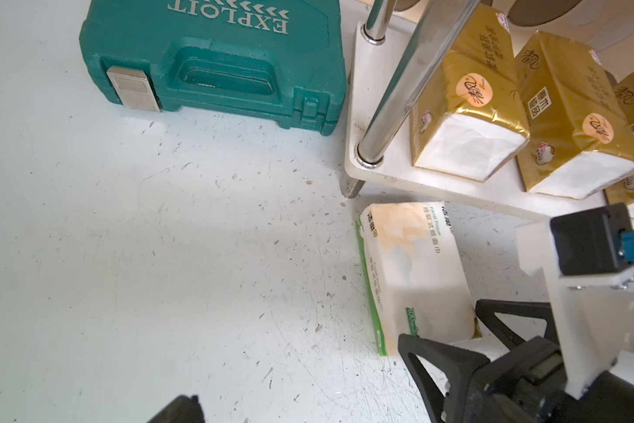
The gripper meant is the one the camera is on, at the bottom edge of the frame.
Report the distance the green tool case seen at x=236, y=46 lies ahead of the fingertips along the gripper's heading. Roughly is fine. About 28 cm, forward only.
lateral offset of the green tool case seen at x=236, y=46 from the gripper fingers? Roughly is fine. 11 cm left, roughly.
